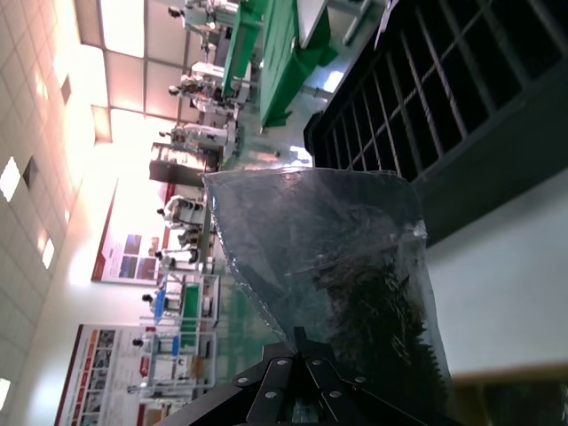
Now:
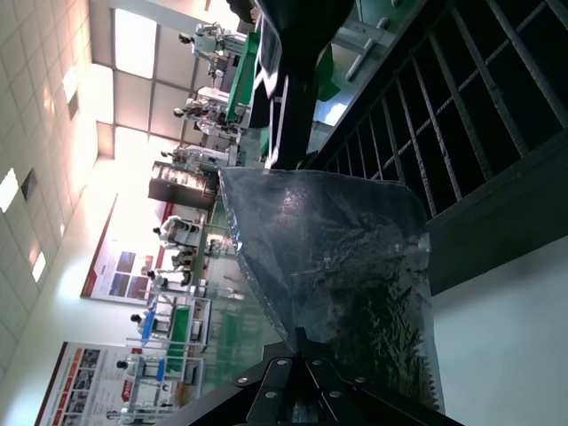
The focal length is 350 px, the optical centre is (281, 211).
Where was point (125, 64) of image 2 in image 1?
[115, 43]
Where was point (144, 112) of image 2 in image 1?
[138, 92]
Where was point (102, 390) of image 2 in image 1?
[121, 368]
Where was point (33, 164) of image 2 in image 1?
[32, 152]
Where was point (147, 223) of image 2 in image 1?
[151, 204]
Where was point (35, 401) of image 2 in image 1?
[57, 381]
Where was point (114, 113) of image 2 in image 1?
[108, 95]
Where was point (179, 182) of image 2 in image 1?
[179, 162]
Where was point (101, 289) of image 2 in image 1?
[111, 272]
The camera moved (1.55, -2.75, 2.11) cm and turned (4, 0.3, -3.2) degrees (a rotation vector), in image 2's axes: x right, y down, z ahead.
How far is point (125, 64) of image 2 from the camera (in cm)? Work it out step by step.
Same point in image 1: (115, 43)
Lens distortion: small
Corrected for the turn = (115, 43) rotated by (-4, -0.3, 3.2) degrees = (127, 63)
Shift in x = 127 − 125 = 2 px, too small to triangulate
Depth by eye ≈ 711.0 cm
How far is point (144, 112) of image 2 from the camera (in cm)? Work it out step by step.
Same point in image 1: (138, 92)
Lens distortion: small
Corrected for the turn = (138, 92) rotated by (-4, -0.3, 3.2) degrees = (145, 111)
Shift in x = 145 − 144 = 1 px, too small to triangulate
Depth by eye ≈ 791.2 cm
